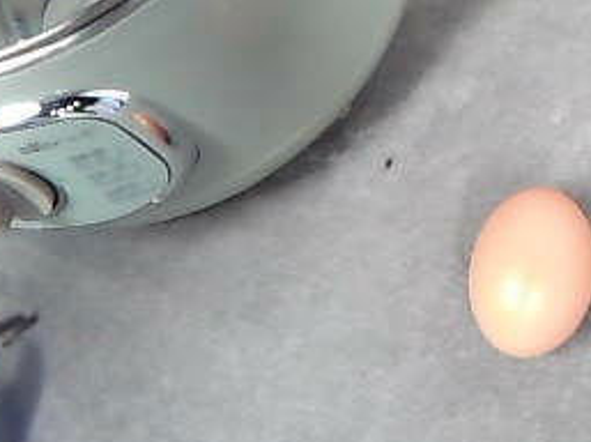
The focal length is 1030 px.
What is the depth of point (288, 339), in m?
0.392
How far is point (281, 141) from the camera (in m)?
0.384
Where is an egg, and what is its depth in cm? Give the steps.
Location: (532, 270)
Edges: (533, 189), (533, 355)
Apparent size = 355 - 189 = 166 px
True size ~ 5.5 cm
Distance = focal length * true size / apparent size = 1030 * 5.5 / 166 = 34.1 cm
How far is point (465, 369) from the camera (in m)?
0.370
